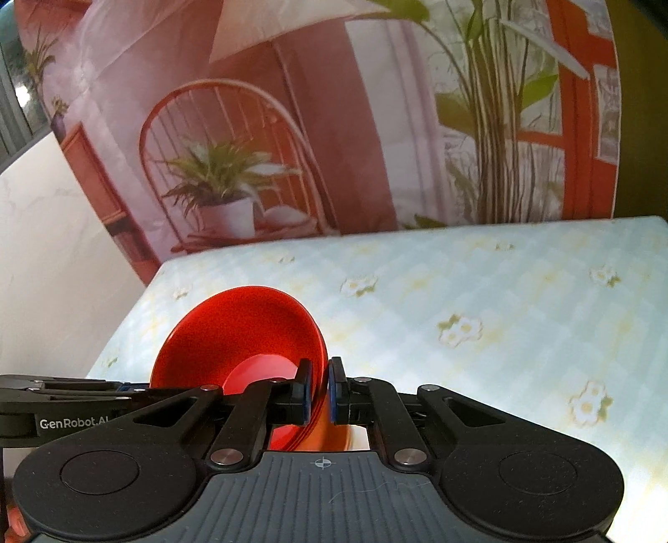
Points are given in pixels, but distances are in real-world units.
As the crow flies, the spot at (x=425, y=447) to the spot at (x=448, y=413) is 0.7 inches.
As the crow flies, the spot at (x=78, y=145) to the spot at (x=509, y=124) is 37.6 inches.
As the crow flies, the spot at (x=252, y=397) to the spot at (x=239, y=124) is 20.0 inches.
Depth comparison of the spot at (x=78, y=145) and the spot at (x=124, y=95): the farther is the spot at (x=78, y=145).
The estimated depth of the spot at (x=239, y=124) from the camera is 18.3 inches.
